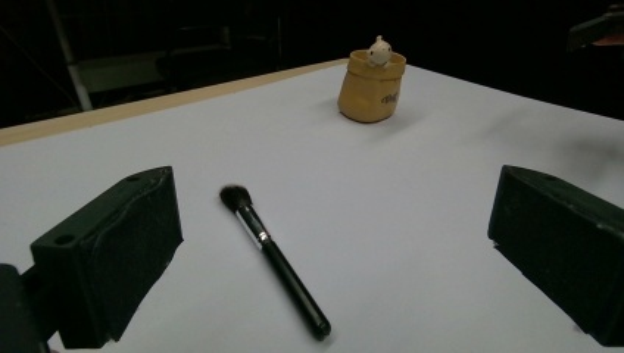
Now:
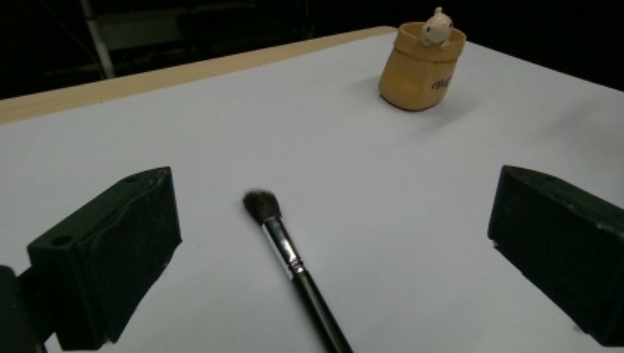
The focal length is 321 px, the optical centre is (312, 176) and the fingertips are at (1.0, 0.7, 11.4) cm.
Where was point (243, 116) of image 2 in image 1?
[218, 132]
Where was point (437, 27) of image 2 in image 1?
[379, 51]
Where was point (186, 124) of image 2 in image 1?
[168, 140]
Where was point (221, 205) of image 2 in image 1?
[200, 200]
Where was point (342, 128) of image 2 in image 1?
[306, 138]
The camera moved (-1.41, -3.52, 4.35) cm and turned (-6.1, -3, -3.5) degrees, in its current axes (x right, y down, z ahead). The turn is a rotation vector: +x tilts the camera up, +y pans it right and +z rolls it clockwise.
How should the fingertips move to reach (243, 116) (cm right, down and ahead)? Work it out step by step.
Same point in image 1: (218, 132)
Lens distortion: small
Corrected for the turn = (218, 132) rotated by (6.1, 3, 3.5) degrees = (238, 92)
Parallax in y = 92 − 116 = -24 px
Pixels from centre = 92 − 176 = -84 px
Depth = (focal length × move down − pixels from centre × move ahead) ÷ parallax = (321 × (-3.52) − (-84) × 4.35) ÷ (-24) = (-1129.92 − (-365.4)) ÷ (-24) = -764.52 ÷ (-24) = 31.9 cm
Right of the camera = (x − centre x) × depth ÷ focal length = (243 − 312) × 31.9 ÷ 321 = -6.9 cm
Down from the camera = (y − centre y) × depth ÷ focal length = (116 − 176) × 31.9 ÷ 321 = -6.0 cm
Offset = (right, down, depth) − fingertips = (-6.9, -6.0, 31.9) − (1.0, 0.7, 11.4) = (-7.9, -6.7, 20.5) cm
Would closing now pinch that exact spot? no
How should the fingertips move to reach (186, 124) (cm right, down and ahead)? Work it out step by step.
Same point in image 1: (168, 140)
Lens distortion: small
Corrected for the turn = (168, 140) rotated by (6.1, 3, 3.5) degrees = (189, 98)
Parallax in y = 98 − 124 = -26 px
Pixels from centre = 98 − 176 = -78 px
Depth = (focal length × move down − pixels from centre × move ahead) ÷ parallax = (321 × (-3.52) − (-78) × 4.35) ÷ (-26) = (-1129.92 − (-339.3)) ÷ (-26) = -790.62 ÷ (-26) = 30.4 cm
Right of the camera = (x − centre x) × depth ÷ focal length = (186 − 312) × 30.4 ÷ 321 = -11.9 cm
Down from the camera = (y − centre y) × depth ÷ focal length = (124 − 176) × 30.4 ÷ 321 = -4.9 cm
Offset = (right, down, depth) − fingertips = (-11.9, -4.9, 30.4) − (1.0, 0.7, 11.4) = (-12.9, -5.6, 19.0) cm
Would closing now pinch that exact spot? no
